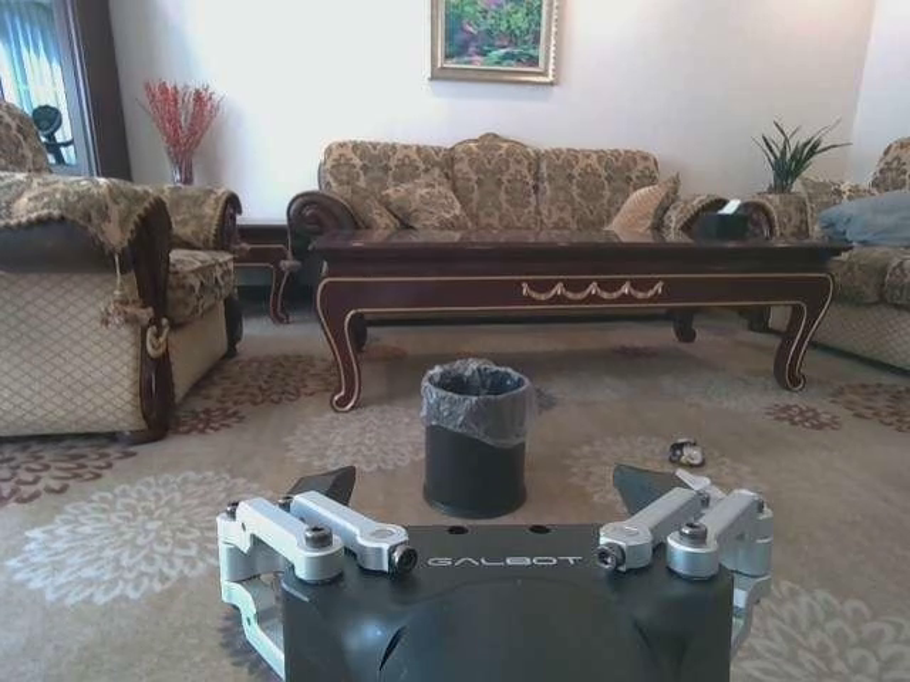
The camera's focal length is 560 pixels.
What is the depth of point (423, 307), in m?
1.638
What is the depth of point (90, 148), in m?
2.886
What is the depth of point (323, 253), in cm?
149.9
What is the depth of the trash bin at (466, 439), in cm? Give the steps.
True size ≈ 20.1 cm
Edge pixels: (425, 439), (525, 439)
Apparent size = 525 − 425 = 100 px
Depth = focal length × true size / apparent size = 560 × 20.1 / 100 = 112.6 cm
